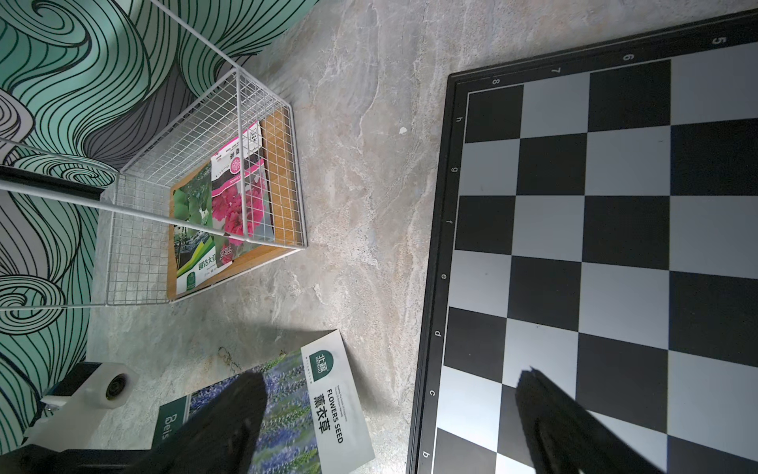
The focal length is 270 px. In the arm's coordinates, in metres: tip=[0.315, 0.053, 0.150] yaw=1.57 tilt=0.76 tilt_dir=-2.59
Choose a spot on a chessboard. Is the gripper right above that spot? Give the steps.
Chessboard: at (593, 273)
Where the gripper would land: (455, 332)
Gap right in the image: about 0.085 m
Gap up in the image: about 0.040 m
Image right, in the arm's axes = (cos(yaw), sin(yaw)) = (cos(1.57), sin(1.57)) = (0.001, 1.000)
Image up, in the arm's axes = (-sin(yaw), cos(yaw)) = (-1.000, 0.001)
Move = gap right * image right + gap up * image up = 0.085 * (0.001, 1.000) + 0.040 * (-1.000, 0.001) = (-0.040, 0.085) m
New position = tip + move = (0.315, 0.053) + (-0.040, 0.085) = (0.275, 0.138) m
Length of the move = sqrt((-0.040)^2 + 0.085^2) = 0.094 m
Lined up (within 0.02 m)? 0.094 >= 0.02, so no
